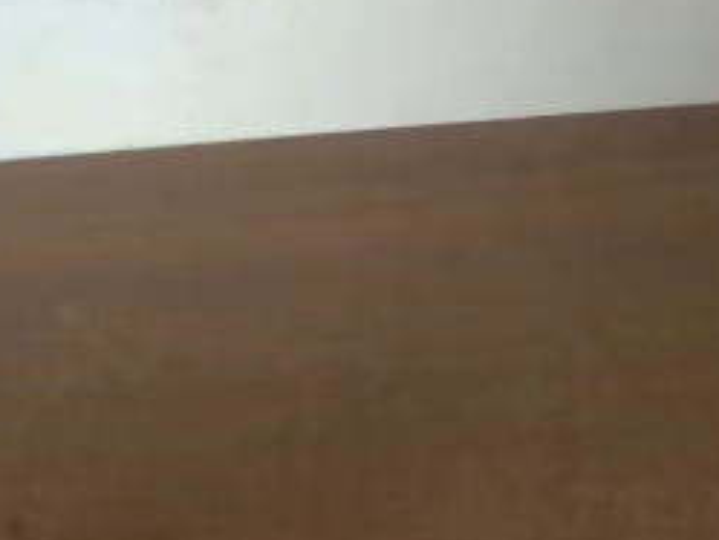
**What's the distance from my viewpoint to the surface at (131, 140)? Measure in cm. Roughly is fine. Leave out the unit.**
62

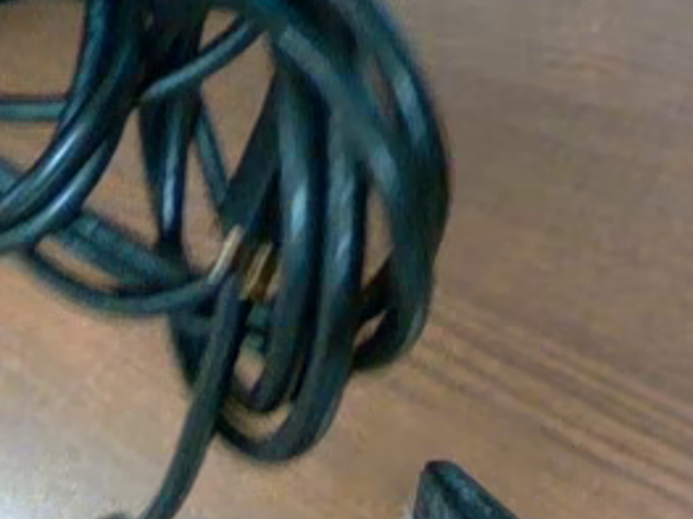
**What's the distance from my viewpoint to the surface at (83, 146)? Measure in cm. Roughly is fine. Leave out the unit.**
16

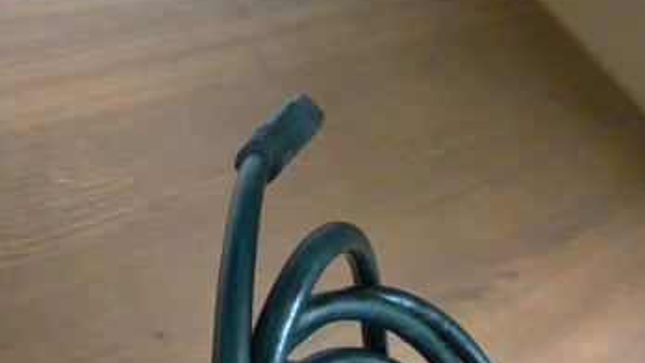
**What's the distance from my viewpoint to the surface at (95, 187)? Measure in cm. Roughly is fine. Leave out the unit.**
43

